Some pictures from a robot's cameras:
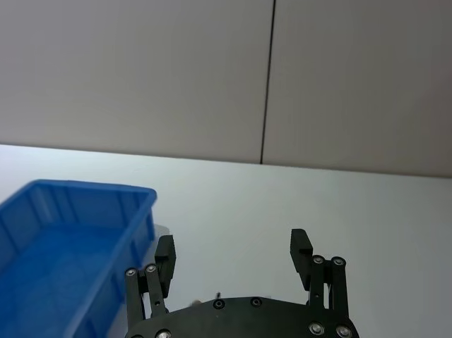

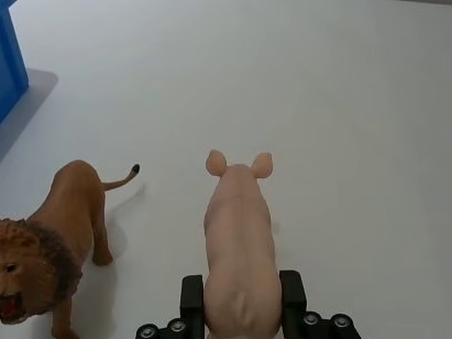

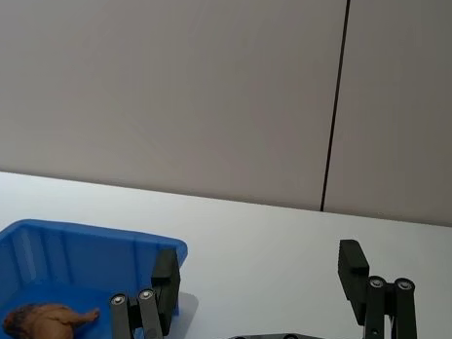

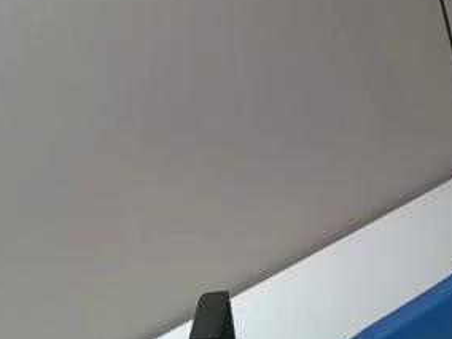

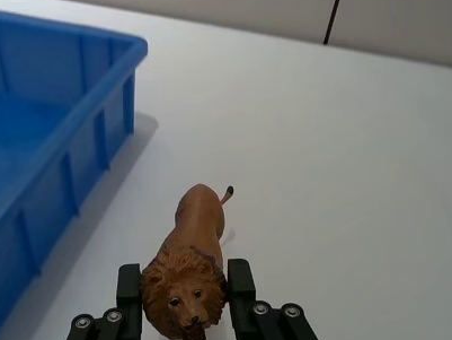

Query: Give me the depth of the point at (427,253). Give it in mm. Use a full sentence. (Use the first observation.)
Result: Seen from the camera, the point at (427,253) lies at a depth of 373 millimetres.
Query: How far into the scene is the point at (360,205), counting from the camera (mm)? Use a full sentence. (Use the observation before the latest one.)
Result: Along the camera's viewing axis, the point at (360,205) is 600 millimetres out.
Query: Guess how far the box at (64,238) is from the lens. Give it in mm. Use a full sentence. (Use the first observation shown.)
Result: Along the camera's viewing axis, the box at (64,238) is 377 millimetres out.
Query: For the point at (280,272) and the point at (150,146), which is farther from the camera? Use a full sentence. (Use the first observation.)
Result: Between the point at (280,272) and the point at (150,146), the one lying at greater depth is the point at (150,146).
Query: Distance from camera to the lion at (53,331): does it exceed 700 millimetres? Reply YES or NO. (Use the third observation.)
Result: NO
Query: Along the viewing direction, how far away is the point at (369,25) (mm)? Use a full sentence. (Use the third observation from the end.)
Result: Measured from the camera, the point at (369,25) is 451 millimetres away.
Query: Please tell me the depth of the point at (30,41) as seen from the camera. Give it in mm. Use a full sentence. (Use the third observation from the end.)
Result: The distance from the camera to the point at (30,41) is 560 millimetres.
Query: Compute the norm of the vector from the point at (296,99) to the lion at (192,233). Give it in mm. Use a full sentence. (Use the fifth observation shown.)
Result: The real-world distance between the point at (296,99) and the lion at (192,233) is approximately 273 millimetres.
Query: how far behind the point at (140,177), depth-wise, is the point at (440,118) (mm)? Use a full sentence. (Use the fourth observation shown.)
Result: Relative to the point at (140,177), the point at (440,118) is further back by 80 millimetres.
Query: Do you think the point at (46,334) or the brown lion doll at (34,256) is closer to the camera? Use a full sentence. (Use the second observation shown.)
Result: Of the brown lion doll at (34,256) and the point at (46,334), the one nearer the lens is the brown lion doll at (34,256).
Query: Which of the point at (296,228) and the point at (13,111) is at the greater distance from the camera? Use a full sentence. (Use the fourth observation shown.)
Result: Seen from the camera, of the point at (296,228) and the point at (13,111) the further one is the point at (296,228).
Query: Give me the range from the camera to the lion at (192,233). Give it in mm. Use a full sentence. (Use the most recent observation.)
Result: The estimated depth of the lion at (192,233) from the camera is 173 millimetres.
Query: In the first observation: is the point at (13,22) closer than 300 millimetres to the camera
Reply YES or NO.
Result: NO
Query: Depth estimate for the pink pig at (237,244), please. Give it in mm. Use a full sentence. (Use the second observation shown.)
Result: Looking through the camera, the pink pig at (237,244) is about 166 millimetres away.
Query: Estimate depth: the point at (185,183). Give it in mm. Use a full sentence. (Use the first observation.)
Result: The point at (185,183) appears at a camera distance of 503 millimetres.
